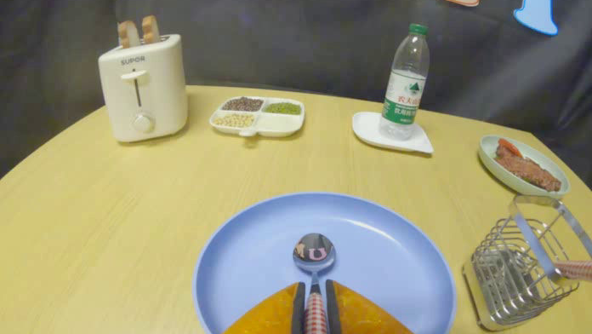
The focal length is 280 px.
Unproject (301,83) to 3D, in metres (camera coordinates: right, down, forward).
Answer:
(0.012, -0.260, 0.733)

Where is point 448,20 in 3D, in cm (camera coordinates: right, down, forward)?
(38.9, -44.9, 55.7)

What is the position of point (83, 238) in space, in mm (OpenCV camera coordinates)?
(-231, 83, 226)

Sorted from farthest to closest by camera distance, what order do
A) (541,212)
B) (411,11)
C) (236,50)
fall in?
(236,50) > (411,11) > (541,212)

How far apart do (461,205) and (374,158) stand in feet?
0.495

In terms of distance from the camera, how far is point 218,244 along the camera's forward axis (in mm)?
218

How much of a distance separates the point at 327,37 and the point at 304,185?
518 mm

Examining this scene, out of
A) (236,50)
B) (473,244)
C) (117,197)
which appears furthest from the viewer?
(236,50)

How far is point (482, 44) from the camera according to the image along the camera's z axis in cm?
56.9

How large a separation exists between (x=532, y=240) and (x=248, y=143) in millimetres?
377

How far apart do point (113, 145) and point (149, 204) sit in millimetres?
199

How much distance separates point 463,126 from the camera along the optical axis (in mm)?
583

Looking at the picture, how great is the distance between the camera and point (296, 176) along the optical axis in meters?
0.348

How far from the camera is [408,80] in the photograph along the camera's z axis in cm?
40.4

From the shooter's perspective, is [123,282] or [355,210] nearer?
[123,282]

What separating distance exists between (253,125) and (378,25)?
46.9cm

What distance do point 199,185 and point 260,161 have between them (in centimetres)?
9.3

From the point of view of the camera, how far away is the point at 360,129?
1.582 ft

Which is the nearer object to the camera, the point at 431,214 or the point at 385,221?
the point at 385,221

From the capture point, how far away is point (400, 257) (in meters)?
0.224

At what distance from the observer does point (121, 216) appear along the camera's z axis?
0.857ft

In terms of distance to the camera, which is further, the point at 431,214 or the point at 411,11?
the point at 411,11

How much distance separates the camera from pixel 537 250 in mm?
122
